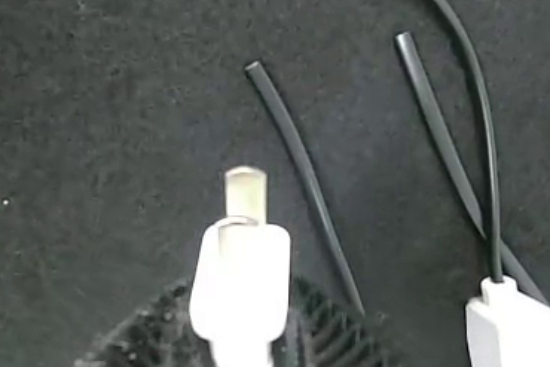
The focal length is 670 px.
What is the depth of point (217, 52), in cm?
18.3
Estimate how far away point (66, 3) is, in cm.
17.2
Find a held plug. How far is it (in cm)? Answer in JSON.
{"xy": [241, 283], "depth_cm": 11.5}
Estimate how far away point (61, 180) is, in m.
0.182
